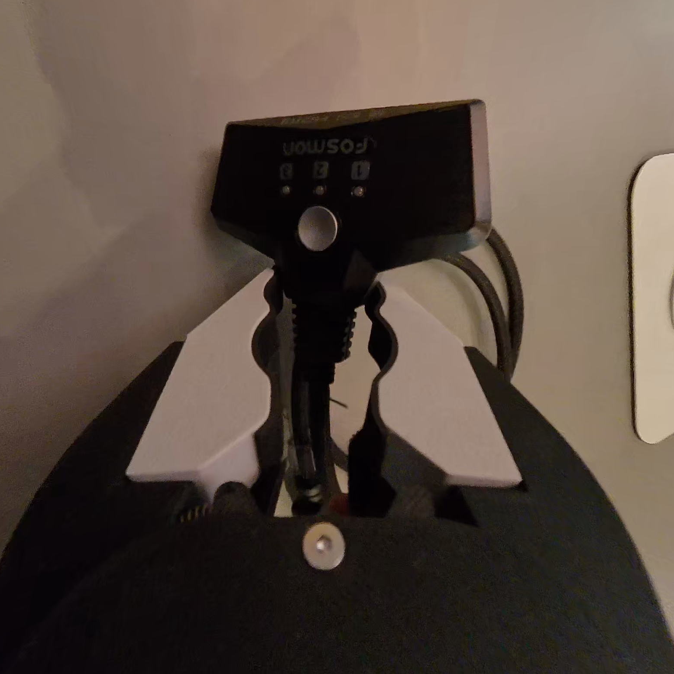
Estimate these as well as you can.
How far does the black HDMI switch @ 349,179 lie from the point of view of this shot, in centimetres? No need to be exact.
about 11 centimetres
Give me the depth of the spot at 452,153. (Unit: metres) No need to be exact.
about 0.10 metres
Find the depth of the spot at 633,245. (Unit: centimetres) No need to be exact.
about 26 centimetres
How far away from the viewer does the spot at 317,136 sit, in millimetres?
about 109 millimetres
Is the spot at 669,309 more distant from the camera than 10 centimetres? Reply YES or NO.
YES
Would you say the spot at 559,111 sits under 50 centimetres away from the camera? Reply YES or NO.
YES
